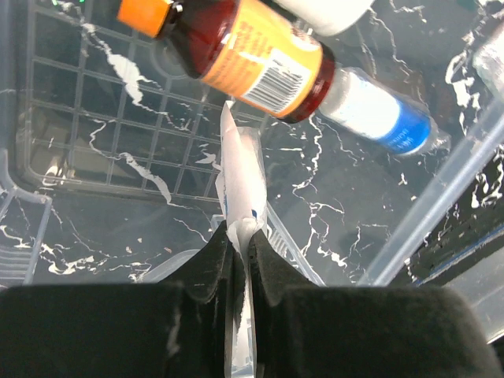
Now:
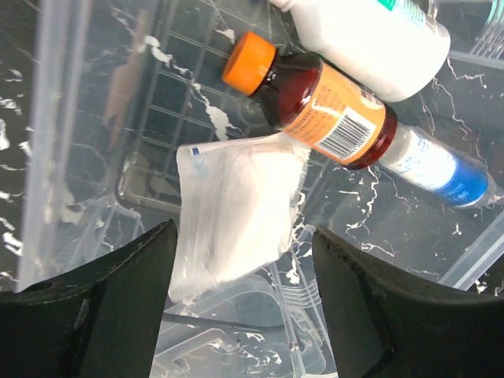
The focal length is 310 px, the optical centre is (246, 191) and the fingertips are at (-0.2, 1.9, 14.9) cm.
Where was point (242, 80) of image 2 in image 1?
[142, 13]
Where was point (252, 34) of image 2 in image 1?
out of view
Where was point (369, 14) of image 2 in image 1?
out of view
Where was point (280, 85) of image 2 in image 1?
[190, 22]
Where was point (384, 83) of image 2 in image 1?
[316, 14]
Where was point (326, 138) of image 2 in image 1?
[253, 89]
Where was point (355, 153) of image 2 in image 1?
[290, 105]
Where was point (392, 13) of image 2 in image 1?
out of view
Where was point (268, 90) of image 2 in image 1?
[177, 30]
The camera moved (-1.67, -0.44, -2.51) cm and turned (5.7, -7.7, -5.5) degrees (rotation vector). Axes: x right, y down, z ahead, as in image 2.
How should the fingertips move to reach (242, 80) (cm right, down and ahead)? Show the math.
Same point in image 1: (142, 13)
Lens distortion: small
Corrected for the turn = (142, 13) rotated by (-5.7, 7.7, 5.5) degrees = (205, 50)
Disparity in x = 205 - 242 = -37 px
Pixels from centre = 205 - 246 = -41 px
Depth = (focal length * move right - pixels from centre * move ahead) / disparity = (310 * (-1.67) - (-41) * (-2.51)) / (-37) = (-517.7 - 102.91) / (-37) = -620.61 / (-37) = 16.8 cm
Right of the camera = (x - centre x) * depth / focal length = (242 - 246) * 16.8 / 310 = -0.2 cm
Down from the camera = (y - centre y) * depth / focal length = (80 - 191) * 16.8 / 310 = -6.0 cm
Offset = (right, down, depth) - fingertips = (-0.2, -6.0, 16.8) - (-0.2, 1.9, 14.9) = (0.0, -7.9, 1.9) cm
Is that point where the fingertips would close? no
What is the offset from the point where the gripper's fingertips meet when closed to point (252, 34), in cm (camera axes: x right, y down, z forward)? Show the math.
Same point in image 1: out of view, so can't triangulate
Depth ~ 15.4 cm
Right of the camera = (x - centre x) * depth / focal length = (252 - 246) * 15.4 / 310 = 0.3 cm
Down from the camera = (y - centre y) * depth / focal length = (34 - 191) * 15.4 / 310 = -7.8 cm
Offset = (right, down, depth) - fingertips = (0.3, -7.8, 15.4) - (-0.2, 1.9, 14.9) = (0.5, -9.7, 0.5) cm
Is that point where the fingertips would close? no
